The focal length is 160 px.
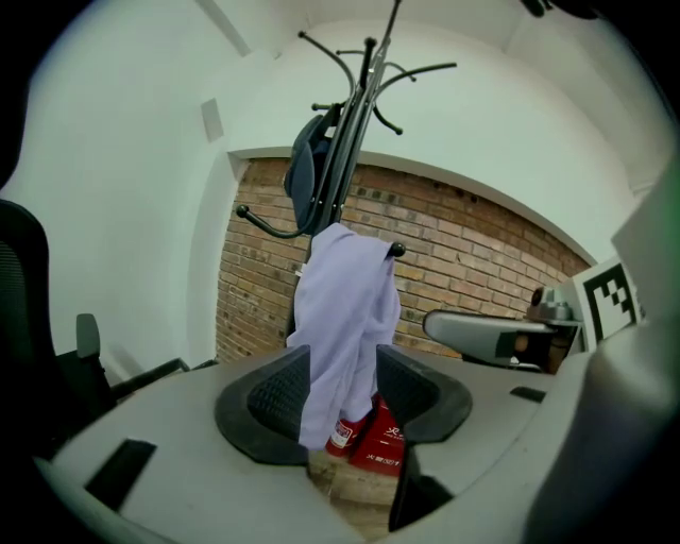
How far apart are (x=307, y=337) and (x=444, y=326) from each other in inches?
6.01

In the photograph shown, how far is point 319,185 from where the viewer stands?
0.248 metres

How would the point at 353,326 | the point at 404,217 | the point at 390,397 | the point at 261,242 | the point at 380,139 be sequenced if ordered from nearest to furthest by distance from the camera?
the point at 390,397
the point at 353,326
the point at 380,139
the point at 404,217
the point at 261,242

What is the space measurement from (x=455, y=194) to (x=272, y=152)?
86.2cm

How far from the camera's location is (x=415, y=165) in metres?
0.504

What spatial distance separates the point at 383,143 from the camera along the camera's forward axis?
1.623 ft

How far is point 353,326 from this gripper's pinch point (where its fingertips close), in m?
0.092

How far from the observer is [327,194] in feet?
0.827

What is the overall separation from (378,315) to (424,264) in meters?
0.491

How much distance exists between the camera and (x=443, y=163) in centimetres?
45.8

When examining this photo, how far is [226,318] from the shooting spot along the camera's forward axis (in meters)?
0.823

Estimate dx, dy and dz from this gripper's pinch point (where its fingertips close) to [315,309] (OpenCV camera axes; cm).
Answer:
(-4.1, -0.5, 8.1)

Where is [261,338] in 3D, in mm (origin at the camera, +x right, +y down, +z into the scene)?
(-434, 371, 778)

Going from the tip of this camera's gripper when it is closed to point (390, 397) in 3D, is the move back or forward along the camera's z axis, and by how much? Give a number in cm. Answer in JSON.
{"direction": "back", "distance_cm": 3.4}

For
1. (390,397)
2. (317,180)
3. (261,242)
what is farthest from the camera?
(261,242)

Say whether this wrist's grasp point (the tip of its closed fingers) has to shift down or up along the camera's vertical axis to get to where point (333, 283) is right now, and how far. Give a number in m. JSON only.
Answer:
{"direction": "up", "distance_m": 0.037}

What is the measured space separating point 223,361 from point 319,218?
3.944 feet

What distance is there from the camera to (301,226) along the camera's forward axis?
254 millimetres

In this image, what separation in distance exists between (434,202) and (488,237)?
0.296 m

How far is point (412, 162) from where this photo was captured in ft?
1.616

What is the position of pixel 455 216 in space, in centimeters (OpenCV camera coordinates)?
(48.5, -23.2, 58.6)

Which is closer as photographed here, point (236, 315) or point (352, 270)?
point (352, 270)

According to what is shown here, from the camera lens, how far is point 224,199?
737mm

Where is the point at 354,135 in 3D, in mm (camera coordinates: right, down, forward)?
(22, -244, 240)

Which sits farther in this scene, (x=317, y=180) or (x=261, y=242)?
(x=261, y=242)

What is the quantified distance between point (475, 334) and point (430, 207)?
2.144ft

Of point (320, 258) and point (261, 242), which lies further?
point (261, 242)
